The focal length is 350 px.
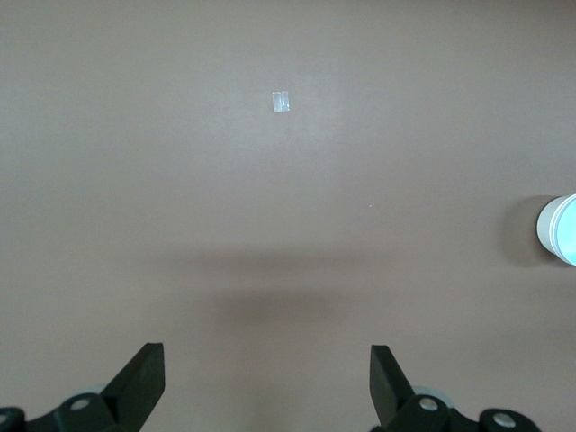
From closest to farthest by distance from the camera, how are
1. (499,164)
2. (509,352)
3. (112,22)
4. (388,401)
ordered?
(388,401) → (112,22) → (499,164) → (509,352)

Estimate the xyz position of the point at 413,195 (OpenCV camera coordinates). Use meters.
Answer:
(0.198, -0.039, 0.561)

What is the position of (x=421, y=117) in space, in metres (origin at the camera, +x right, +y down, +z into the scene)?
(0.205, -0.160, 0.543)

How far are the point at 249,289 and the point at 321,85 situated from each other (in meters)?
0.344

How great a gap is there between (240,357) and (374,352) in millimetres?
506

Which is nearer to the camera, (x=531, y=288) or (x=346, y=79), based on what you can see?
(x=346, y=79)

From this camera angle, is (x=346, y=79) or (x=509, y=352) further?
(x=509, y=352)

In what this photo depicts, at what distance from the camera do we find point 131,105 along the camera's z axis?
20.90 inches

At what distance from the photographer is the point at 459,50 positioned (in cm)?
53.0

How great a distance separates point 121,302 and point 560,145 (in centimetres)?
75.8

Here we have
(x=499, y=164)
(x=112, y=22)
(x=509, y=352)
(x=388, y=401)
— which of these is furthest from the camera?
(x=509, y=352)

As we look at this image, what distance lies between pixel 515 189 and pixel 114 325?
698 millimetres

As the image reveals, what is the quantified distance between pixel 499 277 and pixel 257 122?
0.476m

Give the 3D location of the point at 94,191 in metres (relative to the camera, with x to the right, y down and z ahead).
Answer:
(-0.311, -0.045, 0.548)

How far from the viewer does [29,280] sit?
1.857 ft

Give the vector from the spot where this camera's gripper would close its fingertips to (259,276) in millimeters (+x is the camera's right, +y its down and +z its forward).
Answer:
(-41, 31, 410)

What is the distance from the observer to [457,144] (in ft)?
1.806

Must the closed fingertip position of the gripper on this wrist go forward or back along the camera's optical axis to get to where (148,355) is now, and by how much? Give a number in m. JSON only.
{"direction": "back", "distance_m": 0.029}

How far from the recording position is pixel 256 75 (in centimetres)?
52.9

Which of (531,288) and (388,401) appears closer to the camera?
(388,401)

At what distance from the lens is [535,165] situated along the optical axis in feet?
1.830

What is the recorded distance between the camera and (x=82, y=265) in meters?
0.564

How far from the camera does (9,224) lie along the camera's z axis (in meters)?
0.553

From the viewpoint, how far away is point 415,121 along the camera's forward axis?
544 millimetres

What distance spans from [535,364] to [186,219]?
0.650 meters

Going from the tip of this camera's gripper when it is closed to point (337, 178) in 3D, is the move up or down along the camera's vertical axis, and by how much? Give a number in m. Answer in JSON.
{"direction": "up", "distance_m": 0.128}

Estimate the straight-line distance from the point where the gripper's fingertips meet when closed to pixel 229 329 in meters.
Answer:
0.450
